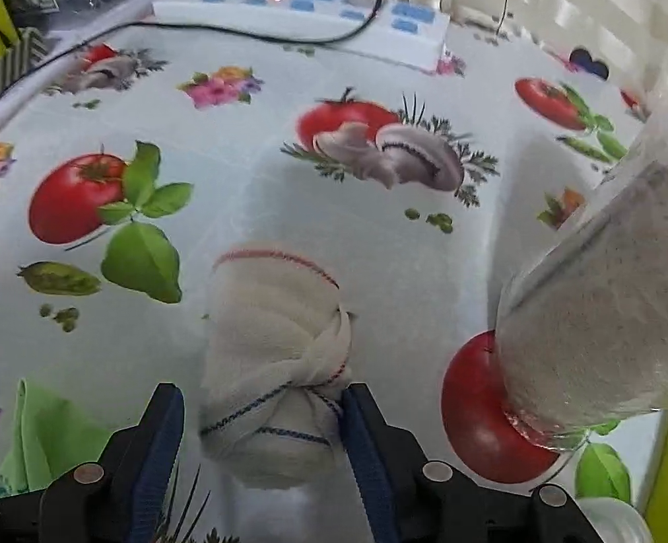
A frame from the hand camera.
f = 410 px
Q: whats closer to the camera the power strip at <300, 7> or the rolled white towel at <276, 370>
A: The rolled white towel.
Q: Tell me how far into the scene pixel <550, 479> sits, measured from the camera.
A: Roughly 14.0 cm.
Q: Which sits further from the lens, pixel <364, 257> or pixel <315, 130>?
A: Pixel <315, 130>.
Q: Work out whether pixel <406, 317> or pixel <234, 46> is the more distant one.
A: Pixel <234, 46>.
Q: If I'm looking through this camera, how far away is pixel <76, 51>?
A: Roughly 28.8 cm.
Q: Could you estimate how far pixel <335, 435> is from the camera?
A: Roughly 11.2 cm.
